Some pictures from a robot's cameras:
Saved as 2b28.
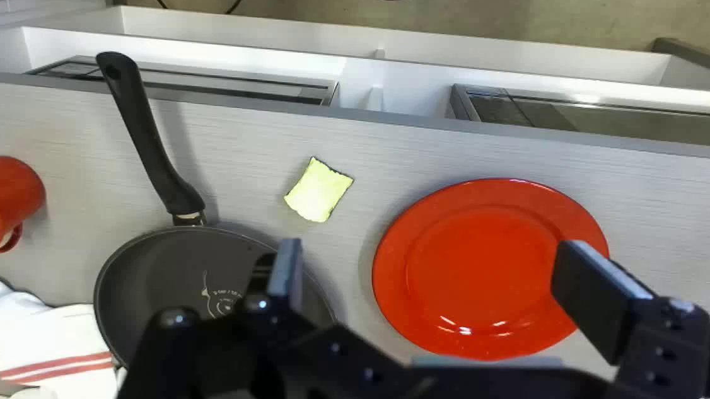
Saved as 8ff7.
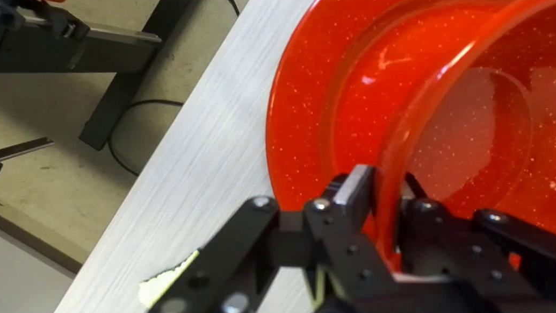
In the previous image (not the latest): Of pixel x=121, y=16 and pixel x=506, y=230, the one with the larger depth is pixel x=121, y=16.
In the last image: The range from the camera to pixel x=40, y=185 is 130.5 cm.
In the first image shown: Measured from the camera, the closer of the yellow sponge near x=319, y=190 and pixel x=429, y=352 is the yellow sponge near x=319, y=190.
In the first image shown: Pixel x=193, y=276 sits 59.9 cm from the camera.
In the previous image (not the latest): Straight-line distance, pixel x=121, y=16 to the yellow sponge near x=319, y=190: 100.2 cm.
